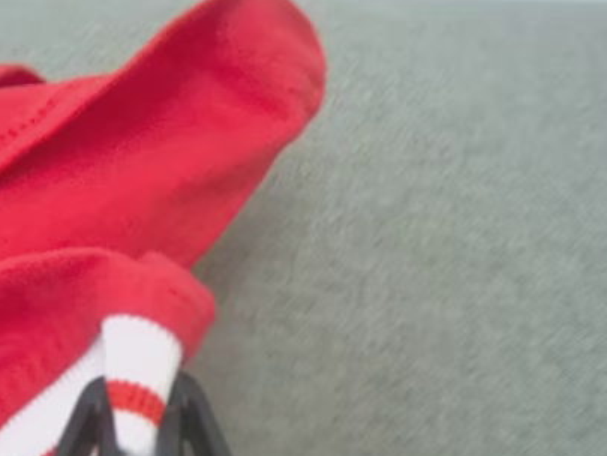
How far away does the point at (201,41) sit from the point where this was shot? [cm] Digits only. 14.4
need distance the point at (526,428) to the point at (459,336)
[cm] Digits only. 2.3
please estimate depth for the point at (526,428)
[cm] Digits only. 14.0
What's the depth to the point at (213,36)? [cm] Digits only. 14.5
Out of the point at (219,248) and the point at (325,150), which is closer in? point at (219,248)
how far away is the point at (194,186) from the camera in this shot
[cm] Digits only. 14.3
